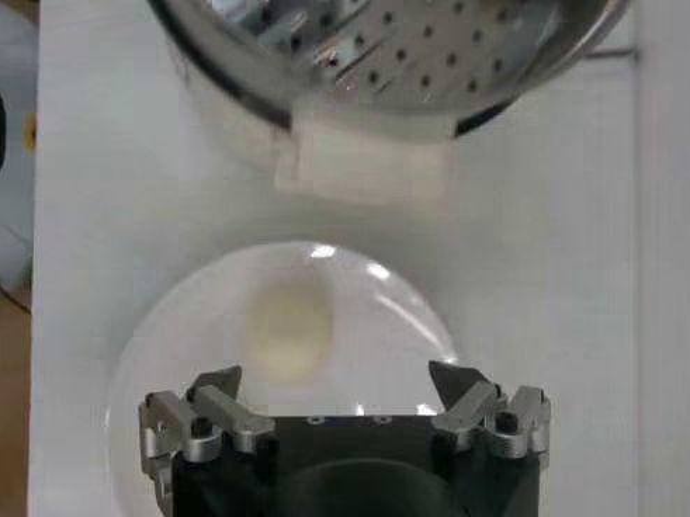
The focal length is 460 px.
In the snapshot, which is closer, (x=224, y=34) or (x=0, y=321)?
(x=224, y=34)

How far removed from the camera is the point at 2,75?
806 mm

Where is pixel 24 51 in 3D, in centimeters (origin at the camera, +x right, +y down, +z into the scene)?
(-59.5, -38.4, 82.3)

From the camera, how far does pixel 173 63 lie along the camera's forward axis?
1.339ft

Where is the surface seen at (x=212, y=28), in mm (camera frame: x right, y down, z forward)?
(-59, -103, 205)

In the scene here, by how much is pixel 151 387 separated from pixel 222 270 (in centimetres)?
11.4

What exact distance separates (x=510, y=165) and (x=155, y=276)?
35.9cm

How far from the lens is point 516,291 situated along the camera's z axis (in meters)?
0.472

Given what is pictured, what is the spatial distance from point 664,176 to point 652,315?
149 mm

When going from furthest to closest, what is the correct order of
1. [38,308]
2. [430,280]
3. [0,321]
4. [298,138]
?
[0,321] > [430,280] > [38,308] > [298,138]

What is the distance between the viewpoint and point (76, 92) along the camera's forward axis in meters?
0.389

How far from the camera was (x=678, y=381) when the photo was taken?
50.7 centimetres

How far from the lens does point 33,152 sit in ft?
2.694

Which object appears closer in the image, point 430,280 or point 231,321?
point 231,321

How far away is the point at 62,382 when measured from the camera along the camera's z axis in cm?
37.3

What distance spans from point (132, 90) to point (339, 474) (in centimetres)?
38.8

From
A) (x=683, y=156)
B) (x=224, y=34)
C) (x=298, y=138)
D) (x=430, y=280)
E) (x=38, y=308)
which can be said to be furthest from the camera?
(x=683, y=156)

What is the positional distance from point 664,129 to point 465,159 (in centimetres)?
23.3

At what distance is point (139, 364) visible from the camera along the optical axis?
1.209 ft

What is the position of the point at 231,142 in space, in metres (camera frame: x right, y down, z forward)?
(-0.104, -0.105, 0.417)

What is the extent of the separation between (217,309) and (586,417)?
38.8 centimetres

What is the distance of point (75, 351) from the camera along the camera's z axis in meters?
0.377

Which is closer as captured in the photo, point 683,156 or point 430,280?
point 430,280
